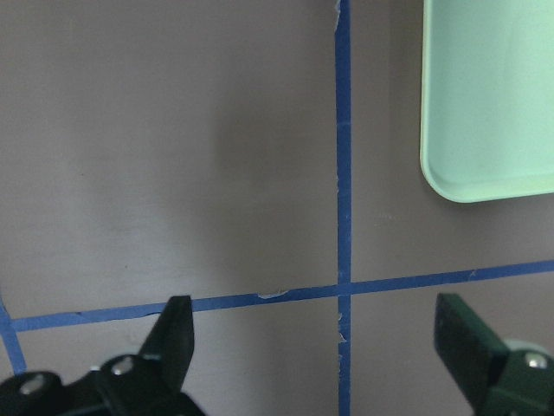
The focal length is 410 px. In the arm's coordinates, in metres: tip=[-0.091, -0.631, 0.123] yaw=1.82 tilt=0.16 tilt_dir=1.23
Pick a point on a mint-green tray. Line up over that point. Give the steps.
Mint-green tray: pixel (487, 88)
Going straight down, the gripper lands at: (281, 212)
Gap right in the picture ≈ 0.137 m
Gap up in the picture ≈ 0.079 m
Picture right, in the arm's axes = (cos(yaw), sin(yaw)) = (cos(1.82), sin(1.82)) = (-0.247, 0.969)
Picture up, in the arm's axes = (-sin(yaw), cos(yaw)) = (-0.969, -0.247)
Move = gap right · picture right + gap up · picture up = 0.137 · (-0.247, 0.969) + 0.079 · (-0.969, -0.247) = (-0.110, 0.113) m
New position = tip + move = (-0.091, -0.631) + (-0.110, 0.113) = (-0.201, -0.518) m
Length of the move = √((-0.110)² + 0.113²) = 0.158 m
Lined up before the move (within 0.02 m)? 0.158 ≥ 0.02, so no
